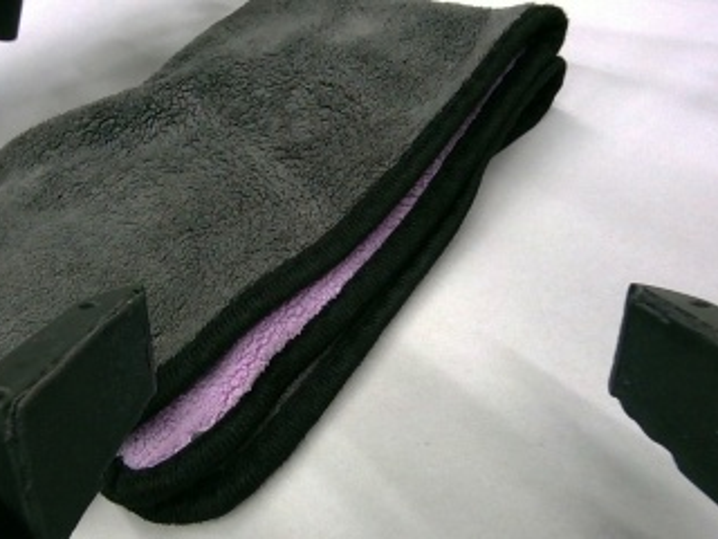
> How far from the spot at pixel column 595, row 346 is the spot at pixel column 685, row 25, in cm?
Roughly 14.4 cm.
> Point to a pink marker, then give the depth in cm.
Pink marker not found.
> Taking 8 cm as the threshold, is the spot at pixel column 277, row 48 beyond it from the camera? (Y/N)
Y.
